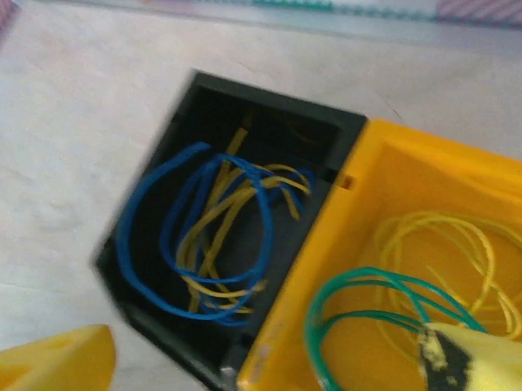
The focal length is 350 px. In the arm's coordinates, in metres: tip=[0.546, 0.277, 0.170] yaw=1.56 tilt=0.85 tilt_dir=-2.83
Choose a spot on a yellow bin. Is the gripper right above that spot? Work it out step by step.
Yellow bin: pixel (441, 154)
Spot straight below the gripper: (343, 334)
Gap right in the picture ≈ 0.060 m
Gap up in the picture ≈ 0.076 m
Picture right, in the arm's axes = (cos(yaw), sin(yaw)) = (cos(1.56), sin(1.56)) = (0.011, 1.000)
Picture up, in the arm's axes = (-sin(yaw), cos(yaw)) = (-1.000, 0.011)
Move = gap right · picture right + gap up · picture up = 0.060 · (0.011, 1.000) + 0.076 · (-1.000, 0.011) = (-0.075, 0.061) m
Target = tip + move = (0.546, 0.277) + (-0.075, 0.061) = (0.471, 0.338) m
Distance to move = √((-0.075)² + 0.061²) = 0.097 m
Lined up (within 0.02 m)? 0.097 ≥ 0.02, so no
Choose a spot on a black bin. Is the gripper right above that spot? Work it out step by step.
Black bin: pixel (274, 109)
Spot straight below the gripper: (343, 334)
Gap right in the picture ≈ -0.016 m
Gap up in the picture ≈ 0.120 m
Picture right, in the arm's axes = (cos(yaw), sin(yaw)) = (cos(1.56), sin(1.56)) = (0.011, 1.000)
Picture up, in the arm's axes = (-sin(yaw), cos(yaw)) = (-1.000, 0.011)
Move = gap right · picture right + gap up · picture up = -0.016 · (0.011, 1.000) + 0.120 · (-1.000, 0.011) = (-0.120, -0.015) m
Target = tip + move = (0.546, 0.277) + (-0.120, -0.015) = (0.426, 0.262) m
Distance to move = √((-0.120)² + (-0.015)²) = 0.121 m
Lined up (within 0.02 m)? 0.121 ≥ 0.02, so no
